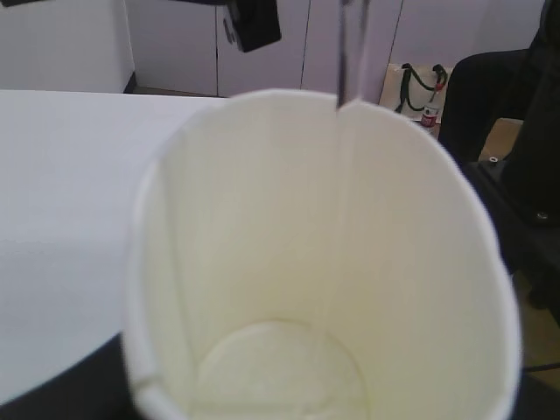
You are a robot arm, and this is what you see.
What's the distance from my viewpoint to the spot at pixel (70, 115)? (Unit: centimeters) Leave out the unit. 43.8
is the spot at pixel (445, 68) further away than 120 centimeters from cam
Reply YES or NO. YES
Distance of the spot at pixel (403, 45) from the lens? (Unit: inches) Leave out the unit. 72.1
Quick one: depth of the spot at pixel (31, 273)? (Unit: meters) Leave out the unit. 0.275
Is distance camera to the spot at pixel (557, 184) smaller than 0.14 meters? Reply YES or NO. NO
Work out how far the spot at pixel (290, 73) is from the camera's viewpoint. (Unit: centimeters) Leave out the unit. 182.7
